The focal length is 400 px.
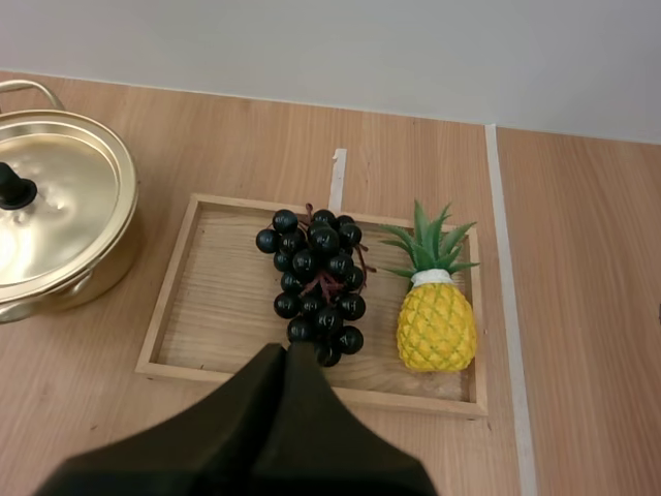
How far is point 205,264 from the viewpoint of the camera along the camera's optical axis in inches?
13.85

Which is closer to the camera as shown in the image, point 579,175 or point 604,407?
point 604,407

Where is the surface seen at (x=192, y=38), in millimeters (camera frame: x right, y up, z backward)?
(-138, 208, -390)

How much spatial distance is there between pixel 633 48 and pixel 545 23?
3.40 inches

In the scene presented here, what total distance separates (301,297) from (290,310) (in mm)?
14

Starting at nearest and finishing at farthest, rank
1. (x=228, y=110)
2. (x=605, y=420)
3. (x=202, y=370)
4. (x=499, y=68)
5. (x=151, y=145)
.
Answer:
(x=202, y=370) → (x=605, y=420) → (x=499, y=68) → (x=151, y=145) → (x=228, y=110)

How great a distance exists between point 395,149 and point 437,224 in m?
0.151

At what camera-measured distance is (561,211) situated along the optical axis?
405mm

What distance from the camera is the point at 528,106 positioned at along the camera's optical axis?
42.4cm

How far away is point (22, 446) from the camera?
29.1cm

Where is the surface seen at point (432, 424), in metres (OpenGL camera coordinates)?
(0.077, -0.135, -0.312)

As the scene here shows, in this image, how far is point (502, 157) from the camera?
432 millimetres

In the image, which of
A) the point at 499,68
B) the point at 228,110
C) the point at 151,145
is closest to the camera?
the point at 499,68

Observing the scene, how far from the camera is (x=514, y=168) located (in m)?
0.425

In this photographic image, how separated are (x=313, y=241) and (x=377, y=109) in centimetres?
22.1

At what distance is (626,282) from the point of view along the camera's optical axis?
0.373 m

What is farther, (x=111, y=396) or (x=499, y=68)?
(x=499, y=68)

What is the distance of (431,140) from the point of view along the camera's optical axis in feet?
1.436

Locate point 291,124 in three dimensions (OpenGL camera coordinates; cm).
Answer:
(-4.6, 13.8, -43.8)

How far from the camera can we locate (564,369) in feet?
1.099

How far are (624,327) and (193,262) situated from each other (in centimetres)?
38.5

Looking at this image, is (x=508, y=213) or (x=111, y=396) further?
(x=508, y=213)

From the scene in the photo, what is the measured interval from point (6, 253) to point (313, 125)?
11.66 inches
